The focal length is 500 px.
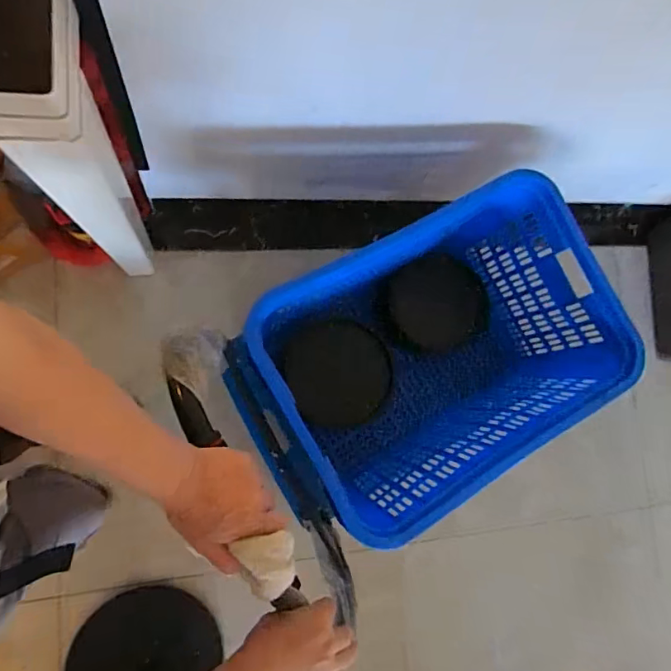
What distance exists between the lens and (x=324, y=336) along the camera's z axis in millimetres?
1117

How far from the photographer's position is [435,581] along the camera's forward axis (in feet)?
4.048

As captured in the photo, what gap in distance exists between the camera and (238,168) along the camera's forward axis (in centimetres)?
104.8

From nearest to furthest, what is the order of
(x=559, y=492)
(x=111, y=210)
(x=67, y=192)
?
1. (x=67, y=192)
2. (x=111, y=210)
3. (x=559, y=492)

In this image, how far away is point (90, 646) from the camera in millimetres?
1052

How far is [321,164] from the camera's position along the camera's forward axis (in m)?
1.064

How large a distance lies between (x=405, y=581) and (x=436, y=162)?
3.276 feet

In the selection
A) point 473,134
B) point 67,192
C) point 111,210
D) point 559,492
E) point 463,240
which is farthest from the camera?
point 559,492

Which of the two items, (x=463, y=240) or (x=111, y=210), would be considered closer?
(x=111, y=210)

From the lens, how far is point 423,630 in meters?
1.159

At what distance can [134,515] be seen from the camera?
3.947ft

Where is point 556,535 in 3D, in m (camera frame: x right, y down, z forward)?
(0.563, 0.510, 1.267)

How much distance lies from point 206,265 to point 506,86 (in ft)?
2.549

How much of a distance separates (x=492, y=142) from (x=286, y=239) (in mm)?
555

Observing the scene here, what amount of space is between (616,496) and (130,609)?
1.209 metres

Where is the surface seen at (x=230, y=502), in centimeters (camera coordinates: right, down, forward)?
(-9.5, 15.1, 45.1)

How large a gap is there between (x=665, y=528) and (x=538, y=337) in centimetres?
74.1

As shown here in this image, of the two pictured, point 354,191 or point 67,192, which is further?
point 354,191

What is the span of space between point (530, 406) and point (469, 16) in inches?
27.25

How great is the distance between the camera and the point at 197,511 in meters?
0.443

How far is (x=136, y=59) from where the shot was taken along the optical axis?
0.675 meters

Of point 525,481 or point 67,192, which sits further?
point 525,481

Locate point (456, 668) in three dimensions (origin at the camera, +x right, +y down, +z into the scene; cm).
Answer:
(27.1, 74.5, 111.3)
